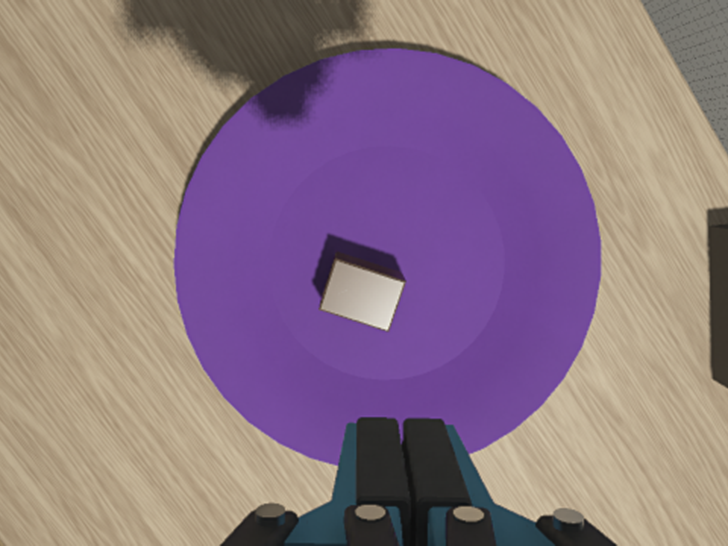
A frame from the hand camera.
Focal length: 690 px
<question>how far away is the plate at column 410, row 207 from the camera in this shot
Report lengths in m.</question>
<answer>Approximately 0.433 meters</answer>
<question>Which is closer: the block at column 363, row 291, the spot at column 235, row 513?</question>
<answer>The block at column 363, row 291</answer>
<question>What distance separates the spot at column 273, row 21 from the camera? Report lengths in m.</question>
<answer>Approximately 0.418 meters</answer>
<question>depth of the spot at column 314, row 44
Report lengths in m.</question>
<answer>Approximately 0.420 meters</answer>
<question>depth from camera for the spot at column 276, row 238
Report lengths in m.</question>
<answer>Approximately 0.435 meters</answer>
